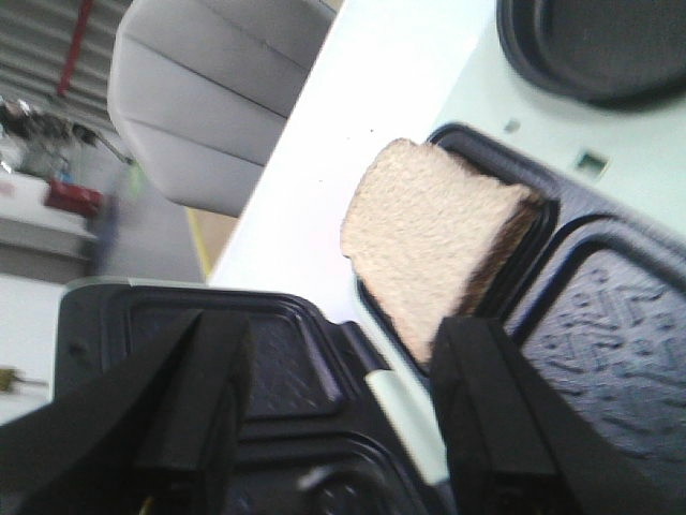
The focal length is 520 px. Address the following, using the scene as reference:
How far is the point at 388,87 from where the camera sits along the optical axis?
525 mm

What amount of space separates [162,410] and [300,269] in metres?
0.488

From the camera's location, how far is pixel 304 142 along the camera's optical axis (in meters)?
0.644

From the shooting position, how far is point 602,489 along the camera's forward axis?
67 mm

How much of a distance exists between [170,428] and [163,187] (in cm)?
104.1

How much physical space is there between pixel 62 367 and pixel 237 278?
44.3 centimetres

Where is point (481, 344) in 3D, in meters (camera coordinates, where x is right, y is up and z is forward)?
(0.026, -0.021, 0.101)

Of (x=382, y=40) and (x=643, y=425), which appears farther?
(x=382, y=40)

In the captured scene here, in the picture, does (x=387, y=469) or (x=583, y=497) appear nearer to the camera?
(x=583, y=497)

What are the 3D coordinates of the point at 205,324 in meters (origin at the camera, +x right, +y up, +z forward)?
(-0.028, -0.019, 0.108)

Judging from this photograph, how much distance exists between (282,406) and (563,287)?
0.153 m

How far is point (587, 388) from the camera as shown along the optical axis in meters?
0.234

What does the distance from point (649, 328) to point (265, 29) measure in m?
0.955

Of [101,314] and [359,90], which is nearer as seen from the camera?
[101,314]

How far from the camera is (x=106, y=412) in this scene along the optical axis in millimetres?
74

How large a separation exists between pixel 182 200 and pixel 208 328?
101.4cm

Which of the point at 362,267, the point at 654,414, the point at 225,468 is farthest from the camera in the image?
the point at 362,267

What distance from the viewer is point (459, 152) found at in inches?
13.03

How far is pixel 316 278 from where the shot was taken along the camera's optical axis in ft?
1.776

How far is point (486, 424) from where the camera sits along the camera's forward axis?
8.0 centimetres

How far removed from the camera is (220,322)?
109 millimetres

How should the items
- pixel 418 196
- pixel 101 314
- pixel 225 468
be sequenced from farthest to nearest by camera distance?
pixel 418 196 → pixel 101 314 → pixel 225 468

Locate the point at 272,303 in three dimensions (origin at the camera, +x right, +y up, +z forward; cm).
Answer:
(-4.8, -4.6, 35.1)
